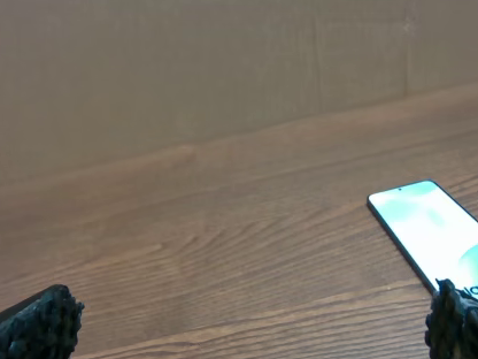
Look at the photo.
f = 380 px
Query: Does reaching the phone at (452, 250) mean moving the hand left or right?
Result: right
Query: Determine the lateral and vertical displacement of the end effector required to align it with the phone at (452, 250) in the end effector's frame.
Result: right 163 mm; down 122 mm
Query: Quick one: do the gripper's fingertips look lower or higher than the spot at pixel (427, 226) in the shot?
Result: lower
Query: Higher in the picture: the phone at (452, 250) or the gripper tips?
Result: the phone at (452, 250)
